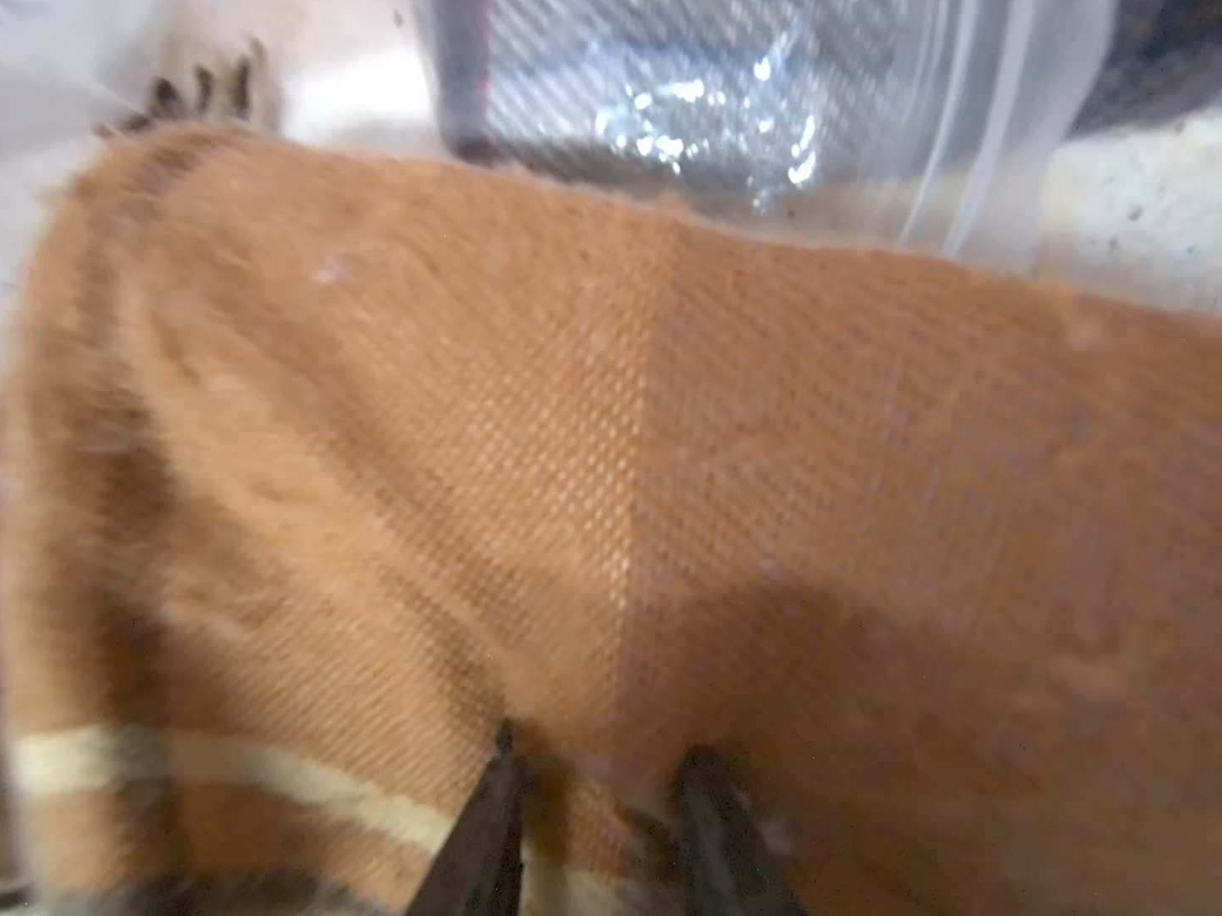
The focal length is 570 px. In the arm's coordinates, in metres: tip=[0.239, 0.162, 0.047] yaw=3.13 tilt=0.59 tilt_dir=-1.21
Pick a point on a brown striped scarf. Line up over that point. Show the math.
Brown striped scarf: at (428, 447)
Going straight down, the gripper lands at: (594, 807)
Error right in the image ≈ -0.023 m
Error up in the image ≈ 0.056 m
Image right, in the arm's axes = (cos(yaw), sin(yaw)) = (cos(3.13), sin(3.13)) = (-1.000, 0.012)
Image up, in the arm's axes = (-sin(yaw), cos(yaw)) = (-0.012, -1.000)
Move = error right * image right + error up * image up = -0.023 * (-1.000, 0.012) + 0.056 * (-0.012, -1.000) = (0.022, -0.056) m
Goal = tip + move = (0.239, 0.162) + (0.022, -0.056) = (0.261, 0.106) m
Distance to move = sqrt(0.022^2 + (-0.056)^2) = 0.060 m
Lined up already (within 0.02 m)? 0.060 >= 0.02, so no
